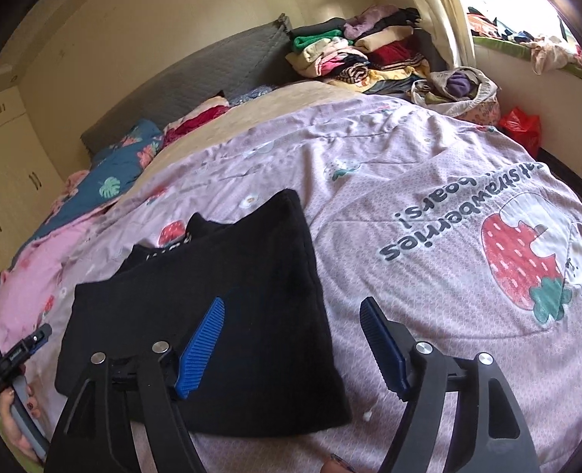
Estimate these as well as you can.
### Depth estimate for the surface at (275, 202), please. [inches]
9 inches.

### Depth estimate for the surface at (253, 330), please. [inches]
6 inches.

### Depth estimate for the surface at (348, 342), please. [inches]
5 inches.

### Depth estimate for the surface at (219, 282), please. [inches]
8 inches.

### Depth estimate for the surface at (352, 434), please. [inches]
4 inches.

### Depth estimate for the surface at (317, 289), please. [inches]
6 inches.

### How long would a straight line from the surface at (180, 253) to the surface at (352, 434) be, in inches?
10 inches.

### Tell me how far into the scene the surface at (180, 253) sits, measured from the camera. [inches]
10 inches.

